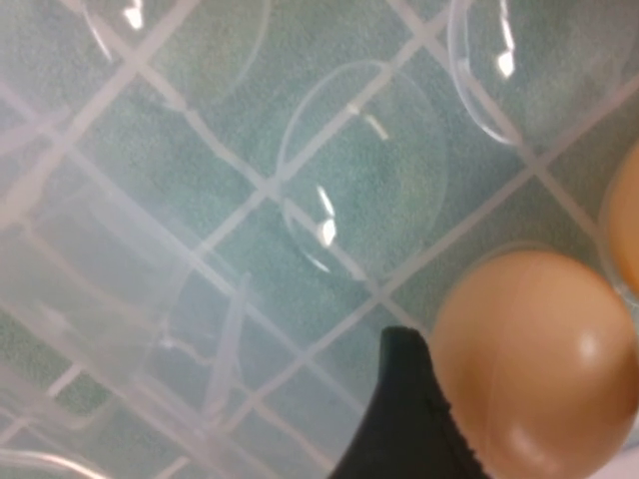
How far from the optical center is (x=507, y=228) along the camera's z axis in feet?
0.475

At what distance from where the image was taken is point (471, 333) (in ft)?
0.391

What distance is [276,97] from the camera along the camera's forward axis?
0.135 metres

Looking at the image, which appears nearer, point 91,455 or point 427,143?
point 427,143

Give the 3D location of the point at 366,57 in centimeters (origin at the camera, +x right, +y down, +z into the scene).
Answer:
(1.2, -4.1, 13.1)

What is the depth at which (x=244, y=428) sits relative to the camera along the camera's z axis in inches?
6.66

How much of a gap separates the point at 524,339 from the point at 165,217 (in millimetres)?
86

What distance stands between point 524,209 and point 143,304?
3.83 inches

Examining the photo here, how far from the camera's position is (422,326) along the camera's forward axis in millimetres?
155

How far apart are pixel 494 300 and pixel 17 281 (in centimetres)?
11.6

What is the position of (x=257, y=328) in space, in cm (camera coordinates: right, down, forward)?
(-1.5, 2.1, 15.7)

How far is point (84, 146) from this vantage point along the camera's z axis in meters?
0.141

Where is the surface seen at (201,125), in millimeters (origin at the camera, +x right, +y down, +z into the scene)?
(-25, -28, 138)

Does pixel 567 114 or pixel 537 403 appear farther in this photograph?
pixel 567 114

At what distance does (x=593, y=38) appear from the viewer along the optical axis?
0.422 ft

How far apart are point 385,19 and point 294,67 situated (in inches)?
0.86

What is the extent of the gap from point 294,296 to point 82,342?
2.29 inches

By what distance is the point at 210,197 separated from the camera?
14.4cm

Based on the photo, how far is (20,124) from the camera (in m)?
0.140

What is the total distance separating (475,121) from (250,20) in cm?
5.4

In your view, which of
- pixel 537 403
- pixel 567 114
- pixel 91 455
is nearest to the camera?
pixel 537 403

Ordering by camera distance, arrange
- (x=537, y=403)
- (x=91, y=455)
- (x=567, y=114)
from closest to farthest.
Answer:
1. (x=537, y=403)
2. (x=567, y=114)
3. (x=91, y=455)

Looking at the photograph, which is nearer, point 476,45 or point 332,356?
point 476,45
